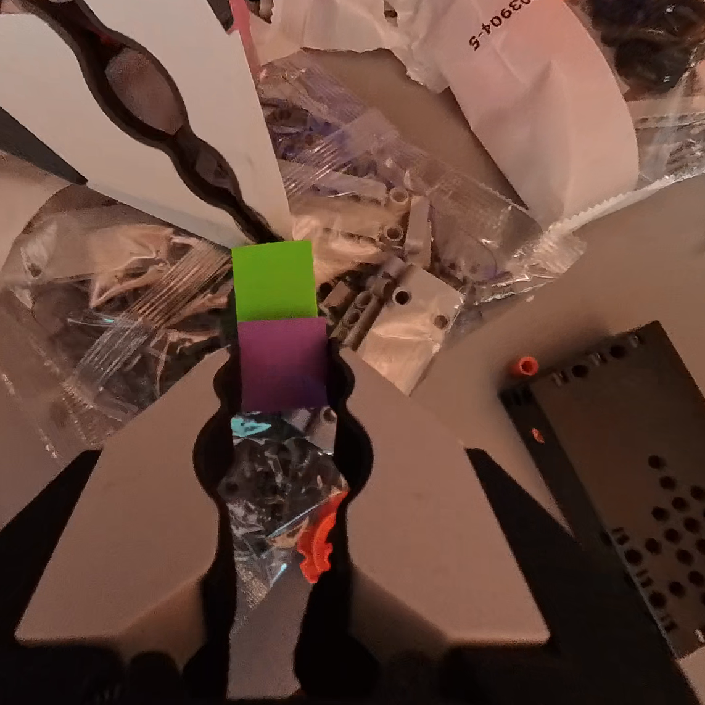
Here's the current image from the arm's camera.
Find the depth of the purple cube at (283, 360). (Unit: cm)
13.7 cm
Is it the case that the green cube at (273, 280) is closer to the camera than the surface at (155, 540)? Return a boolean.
false
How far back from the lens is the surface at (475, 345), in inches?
8.5 in
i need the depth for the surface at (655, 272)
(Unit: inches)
9.3 in
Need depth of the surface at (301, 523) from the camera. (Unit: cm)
17.4 cm
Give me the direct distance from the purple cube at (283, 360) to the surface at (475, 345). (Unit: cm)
10.4 cm
